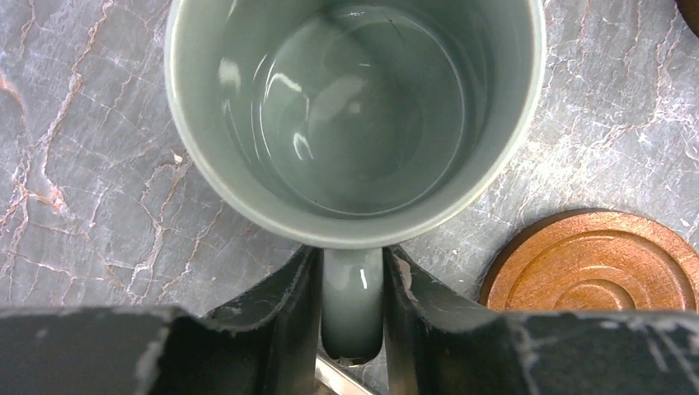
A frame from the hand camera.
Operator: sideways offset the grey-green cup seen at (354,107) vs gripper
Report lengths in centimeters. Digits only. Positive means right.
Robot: 0.2
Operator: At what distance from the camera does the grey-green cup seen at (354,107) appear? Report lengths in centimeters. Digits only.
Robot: 15.4
